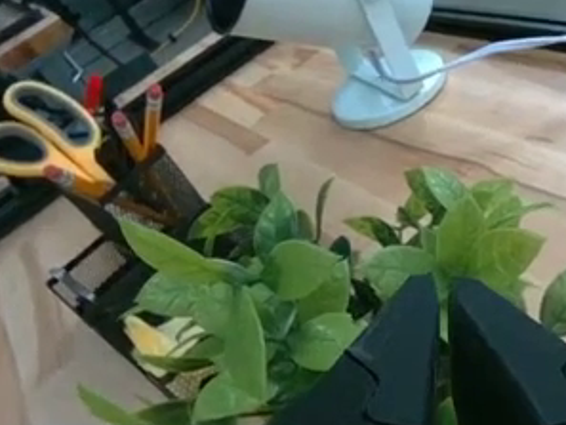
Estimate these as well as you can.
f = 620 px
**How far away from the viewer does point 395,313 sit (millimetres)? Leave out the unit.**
87

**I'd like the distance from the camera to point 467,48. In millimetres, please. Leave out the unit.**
517

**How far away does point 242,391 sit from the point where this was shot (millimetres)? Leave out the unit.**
139

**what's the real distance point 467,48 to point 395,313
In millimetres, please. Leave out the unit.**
480

